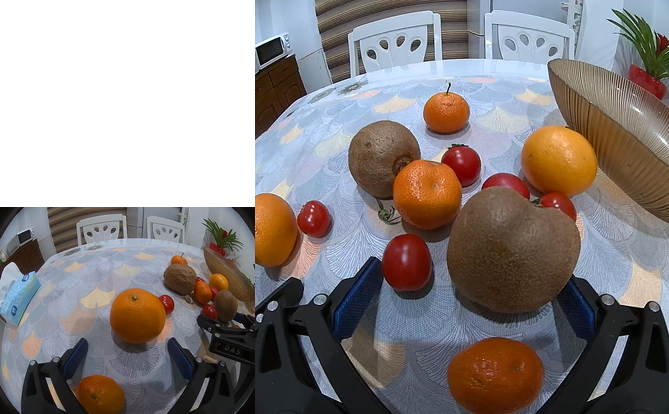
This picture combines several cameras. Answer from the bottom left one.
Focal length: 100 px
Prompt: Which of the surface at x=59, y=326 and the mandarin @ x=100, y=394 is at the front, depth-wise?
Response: mandarin @ x=100, y=394

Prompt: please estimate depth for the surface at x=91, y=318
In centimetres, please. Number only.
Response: 12.7

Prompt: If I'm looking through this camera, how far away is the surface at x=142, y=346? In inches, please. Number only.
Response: 4.2

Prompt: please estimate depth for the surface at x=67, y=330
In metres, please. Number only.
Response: 0.115

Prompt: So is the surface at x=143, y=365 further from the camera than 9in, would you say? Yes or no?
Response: No

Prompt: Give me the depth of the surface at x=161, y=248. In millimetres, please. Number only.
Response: 289

